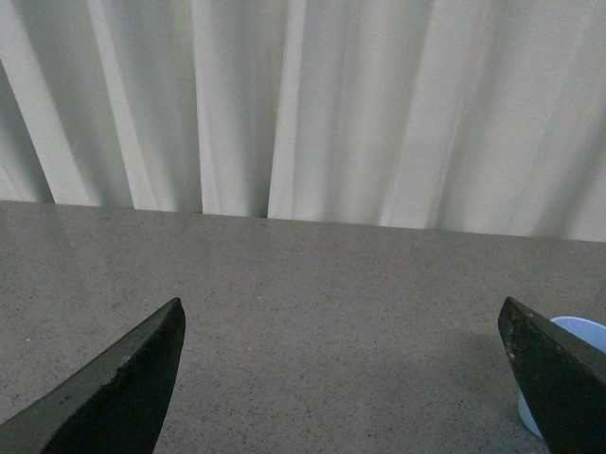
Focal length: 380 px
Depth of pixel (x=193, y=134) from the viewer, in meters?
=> ~0.638 m
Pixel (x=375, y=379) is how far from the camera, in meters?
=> ~0.392 m
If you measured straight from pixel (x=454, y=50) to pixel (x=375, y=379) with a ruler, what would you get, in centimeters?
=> ~43.0 cm
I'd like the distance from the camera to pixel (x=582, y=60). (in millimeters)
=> ~492 mm
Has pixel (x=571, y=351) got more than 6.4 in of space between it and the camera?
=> no
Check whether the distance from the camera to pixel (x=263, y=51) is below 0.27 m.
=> no
